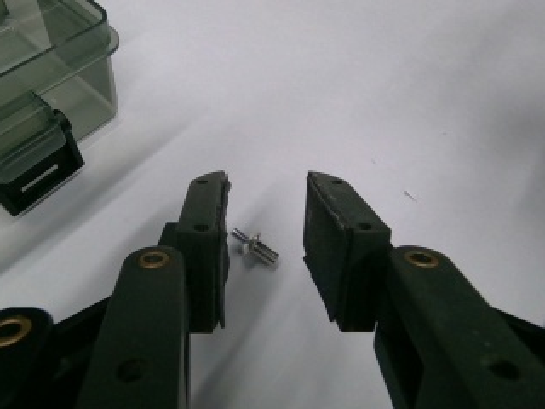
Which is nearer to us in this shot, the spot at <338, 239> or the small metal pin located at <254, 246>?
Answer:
the spot at <338, 239>
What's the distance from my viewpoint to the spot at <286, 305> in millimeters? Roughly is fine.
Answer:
118mm
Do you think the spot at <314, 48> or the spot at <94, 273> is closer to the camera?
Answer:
the spot at <94, 273>
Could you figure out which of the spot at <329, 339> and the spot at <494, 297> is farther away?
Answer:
the spot at <494, 297>
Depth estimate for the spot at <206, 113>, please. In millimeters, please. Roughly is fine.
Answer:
144mm
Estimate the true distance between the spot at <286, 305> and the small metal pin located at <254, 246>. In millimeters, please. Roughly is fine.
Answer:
21mm
